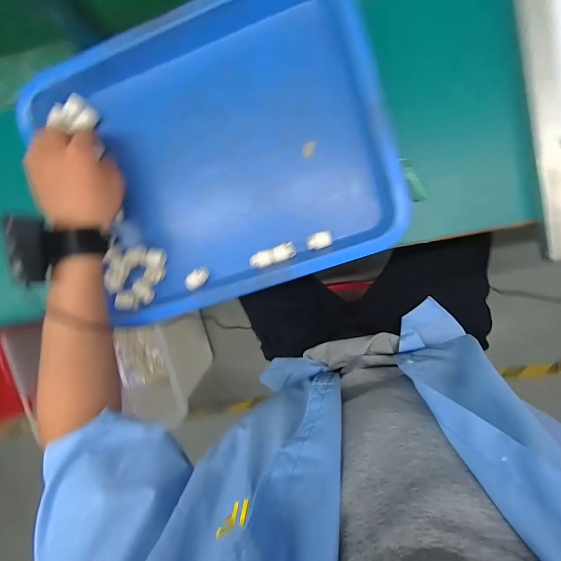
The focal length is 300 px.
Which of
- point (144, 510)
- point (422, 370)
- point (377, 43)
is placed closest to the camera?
point (144, 510)

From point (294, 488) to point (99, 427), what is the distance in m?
0.211

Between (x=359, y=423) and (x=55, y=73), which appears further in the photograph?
(x=55, y=73)

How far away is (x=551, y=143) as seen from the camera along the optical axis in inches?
13.45

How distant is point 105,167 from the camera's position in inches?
14.05

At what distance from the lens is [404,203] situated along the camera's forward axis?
0.350 meters

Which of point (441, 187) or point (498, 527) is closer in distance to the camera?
point (498, 527)

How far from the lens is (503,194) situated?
411mm

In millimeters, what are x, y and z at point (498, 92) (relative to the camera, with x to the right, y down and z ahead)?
(281, -244, 392)

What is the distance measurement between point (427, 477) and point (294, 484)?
0.100m

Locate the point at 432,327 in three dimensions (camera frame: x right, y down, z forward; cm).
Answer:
(26.8, 8.3, 53.6)

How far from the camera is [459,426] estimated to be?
0.836 ft

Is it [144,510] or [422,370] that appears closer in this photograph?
[144,510]

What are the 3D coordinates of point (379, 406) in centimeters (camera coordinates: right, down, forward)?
(10.5, 13.4, 32.1)

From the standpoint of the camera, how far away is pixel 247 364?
3.912 feet

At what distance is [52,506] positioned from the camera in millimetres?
268

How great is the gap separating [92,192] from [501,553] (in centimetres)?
45.8

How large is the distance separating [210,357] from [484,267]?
94.0 cm

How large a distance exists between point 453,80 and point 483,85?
0.044 metres

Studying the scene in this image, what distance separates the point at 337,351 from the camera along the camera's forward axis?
542 millimetres

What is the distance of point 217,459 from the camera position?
298mm

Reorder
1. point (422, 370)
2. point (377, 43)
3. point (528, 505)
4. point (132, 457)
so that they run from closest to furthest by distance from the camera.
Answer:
point (528, 505) < point (132, 457) < point (422, 370) < point (377, 43)

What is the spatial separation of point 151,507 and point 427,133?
1.921 ft
